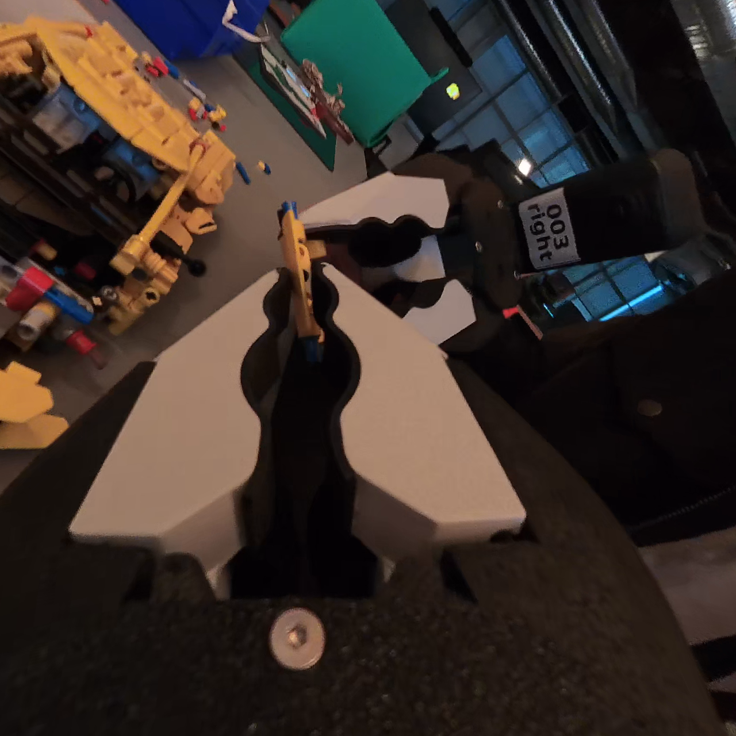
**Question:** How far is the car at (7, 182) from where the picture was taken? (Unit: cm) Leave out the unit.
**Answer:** 12.7

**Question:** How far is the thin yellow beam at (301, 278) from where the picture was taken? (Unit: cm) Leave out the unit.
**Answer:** 13.8

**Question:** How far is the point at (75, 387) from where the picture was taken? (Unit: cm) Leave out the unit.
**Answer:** 16.1

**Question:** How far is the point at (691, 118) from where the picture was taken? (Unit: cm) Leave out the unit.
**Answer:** 474.0

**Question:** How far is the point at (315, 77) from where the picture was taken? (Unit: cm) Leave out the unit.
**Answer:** 113.6

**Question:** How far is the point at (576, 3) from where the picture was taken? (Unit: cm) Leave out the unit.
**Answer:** 476.3

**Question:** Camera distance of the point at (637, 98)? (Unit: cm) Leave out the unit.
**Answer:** 509.4

